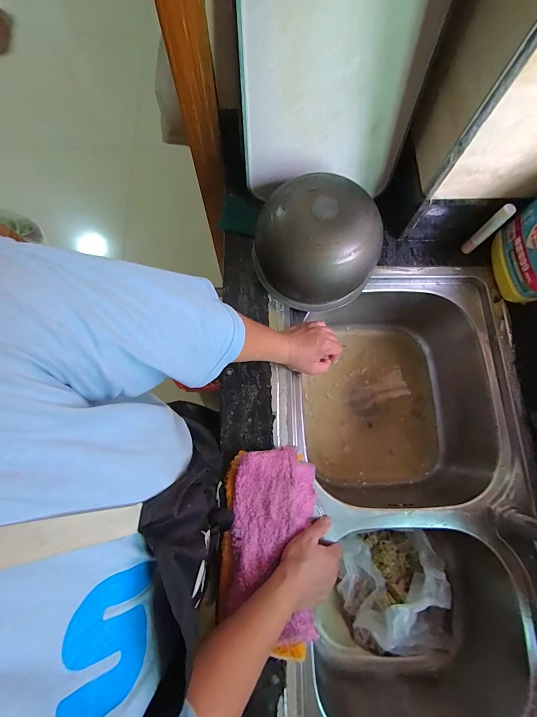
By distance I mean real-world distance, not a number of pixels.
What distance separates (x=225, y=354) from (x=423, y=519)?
1.379ft

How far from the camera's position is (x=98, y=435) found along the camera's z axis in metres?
0.20

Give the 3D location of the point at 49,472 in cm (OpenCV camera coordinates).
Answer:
(-11.6, 6.0, 16.4)

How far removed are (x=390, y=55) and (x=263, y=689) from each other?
90.0 cm

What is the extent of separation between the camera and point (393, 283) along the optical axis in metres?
0.61

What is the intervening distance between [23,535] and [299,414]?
43.1 centimetres

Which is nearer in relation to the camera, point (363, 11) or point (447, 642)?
point (363, 11)

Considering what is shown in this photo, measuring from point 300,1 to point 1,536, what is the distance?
0.62 m

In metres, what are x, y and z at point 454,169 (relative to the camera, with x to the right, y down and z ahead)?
(0.276, -0.282, 0.463)

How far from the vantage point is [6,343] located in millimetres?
145

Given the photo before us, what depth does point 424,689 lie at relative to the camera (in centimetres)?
52.4

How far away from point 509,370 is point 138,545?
0.64m

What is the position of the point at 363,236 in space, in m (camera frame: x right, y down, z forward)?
(0.146, -0.187, 0.478)

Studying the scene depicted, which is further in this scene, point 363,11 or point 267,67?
point 267,67

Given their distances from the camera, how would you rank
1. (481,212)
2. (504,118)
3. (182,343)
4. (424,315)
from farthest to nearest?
(424,315), (481,212), (504,118), (182,343)

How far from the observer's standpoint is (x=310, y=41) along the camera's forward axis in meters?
0.43

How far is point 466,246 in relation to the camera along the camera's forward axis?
0.60m

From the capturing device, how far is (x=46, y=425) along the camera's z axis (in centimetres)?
16.4

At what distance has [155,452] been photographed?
0.25 meters

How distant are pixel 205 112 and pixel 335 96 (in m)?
0.23

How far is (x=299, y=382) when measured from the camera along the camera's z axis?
1.861 feet

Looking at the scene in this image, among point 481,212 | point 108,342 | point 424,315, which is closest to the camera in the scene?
point 108,342
